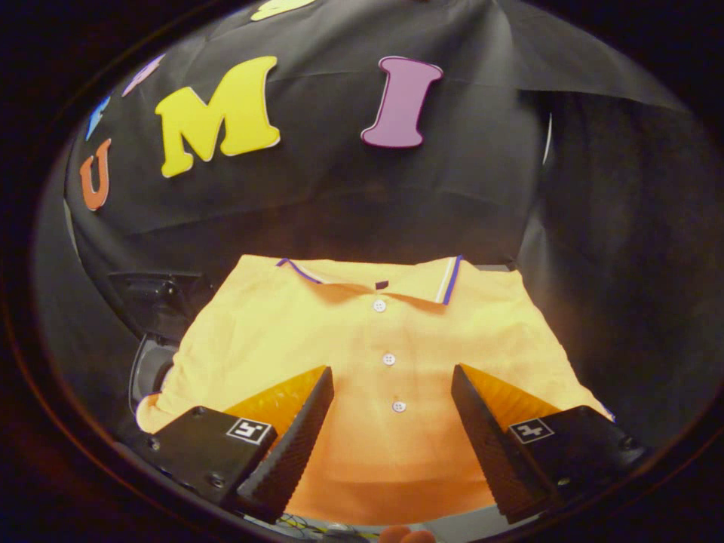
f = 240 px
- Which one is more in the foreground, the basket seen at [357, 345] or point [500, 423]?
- I can't spot any basket.
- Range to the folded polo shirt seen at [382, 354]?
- About 15cm from the camera.
